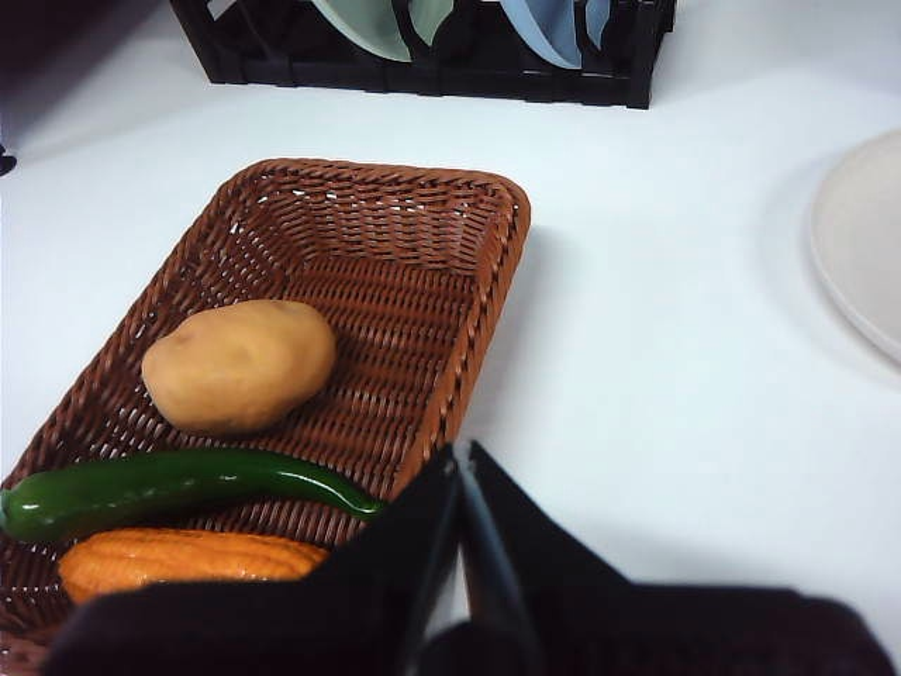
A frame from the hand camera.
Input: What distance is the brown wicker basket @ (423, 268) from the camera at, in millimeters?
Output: ~396 millimeters
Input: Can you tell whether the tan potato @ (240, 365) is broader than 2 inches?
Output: yes
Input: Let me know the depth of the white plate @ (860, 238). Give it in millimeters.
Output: ~365 millimeters
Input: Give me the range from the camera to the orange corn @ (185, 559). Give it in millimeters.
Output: ~250 millimeters
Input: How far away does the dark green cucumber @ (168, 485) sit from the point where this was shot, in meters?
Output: ~0.282 meters
